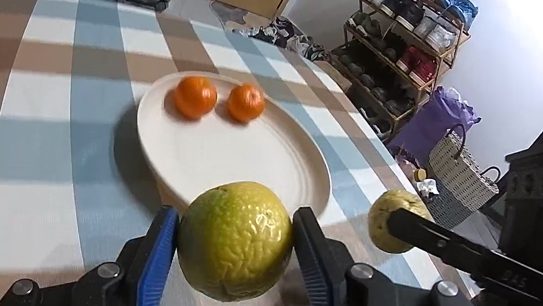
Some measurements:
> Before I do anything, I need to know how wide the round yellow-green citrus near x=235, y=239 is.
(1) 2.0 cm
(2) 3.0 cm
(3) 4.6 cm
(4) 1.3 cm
3
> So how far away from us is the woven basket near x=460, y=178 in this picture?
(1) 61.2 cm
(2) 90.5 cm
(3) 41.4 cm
2
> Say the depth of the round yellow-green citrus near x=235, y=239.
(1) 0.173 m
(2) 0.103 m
2
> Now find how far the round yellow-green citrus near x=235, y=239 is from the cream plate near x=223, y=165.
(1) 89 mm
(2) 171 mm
2
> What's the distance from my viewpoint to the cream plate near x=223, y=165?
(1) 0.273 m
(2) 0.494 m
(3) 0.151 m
1
